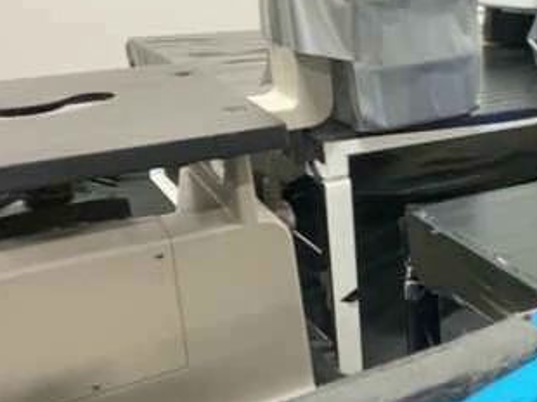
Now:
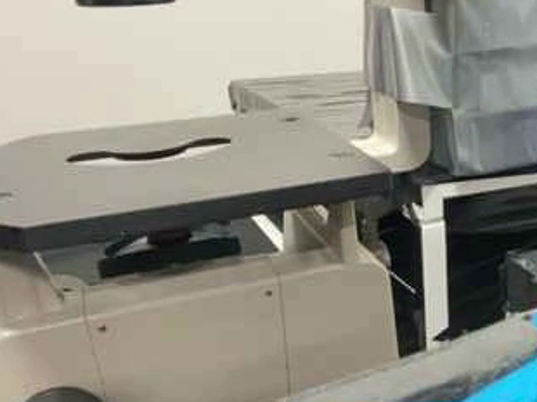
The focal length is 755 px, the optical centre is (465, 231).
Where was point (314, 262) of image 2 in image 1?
[210, 223]
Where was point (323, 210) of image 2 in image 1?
[219, 169]
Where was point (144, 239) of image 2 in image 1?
[21, 202]
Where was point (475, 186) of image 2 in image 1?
[380, 142]
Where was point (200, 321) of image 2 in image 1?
[84, 287]
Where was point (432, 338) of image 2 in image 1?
[340, 300]
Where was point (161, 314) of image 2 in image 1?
[40, 280]
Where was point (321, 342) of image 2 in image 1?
[220, 306]
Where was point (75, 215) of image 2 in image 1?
out of view
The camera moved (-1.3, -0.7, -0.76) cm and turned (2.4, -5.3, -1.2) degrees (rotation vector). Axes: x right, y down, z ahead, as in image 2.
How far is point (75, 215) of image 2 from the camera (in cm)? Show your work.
Same point in image 1: out of view, so can't triangulate
Depth by eye: about 31.2 cm
